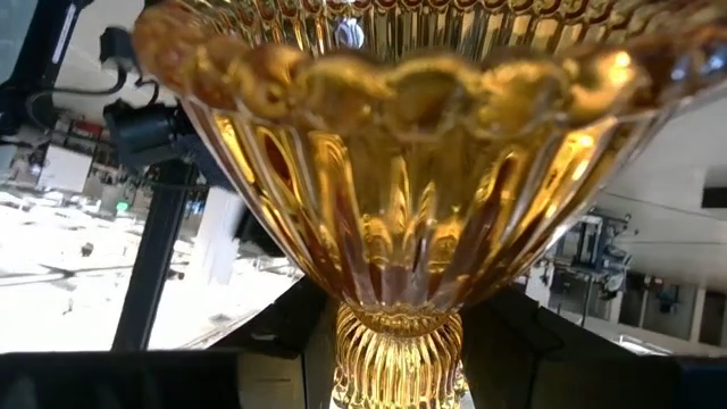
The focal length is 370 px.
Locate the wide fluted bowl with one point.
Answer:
(398, 102)

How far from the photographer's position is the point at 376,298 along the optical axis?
75mm

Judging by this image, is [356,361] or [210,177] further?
[210,177]

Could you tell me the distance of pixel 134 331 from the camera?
47.1 cm

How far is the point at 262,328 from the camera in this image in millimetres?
62

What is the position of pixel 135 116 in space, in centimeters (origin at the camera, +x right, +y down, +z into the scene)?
(-26.2, -10.5, 41.4)

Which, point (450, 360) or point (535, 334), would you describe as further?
point (450, 360)

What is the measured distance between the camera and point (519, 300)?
73mm

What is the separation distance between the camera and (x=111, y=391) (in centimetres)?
3.6

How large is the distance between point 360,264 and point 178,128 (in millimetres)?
432

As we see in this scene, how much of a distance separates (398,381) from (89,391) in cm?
6.1

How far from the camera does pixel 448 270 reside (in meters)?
0.070

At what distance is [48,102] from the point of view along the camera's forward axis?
55.9cm

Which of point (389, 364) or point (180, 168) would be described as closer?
point (389, 364)

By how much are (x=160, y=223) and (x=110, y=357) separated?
52.7cm

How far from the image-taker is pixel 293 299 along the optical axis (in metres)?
0.072

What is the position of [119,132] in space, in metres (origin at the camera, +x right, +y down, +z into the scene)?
(-0.277, -0.086, 0.409)
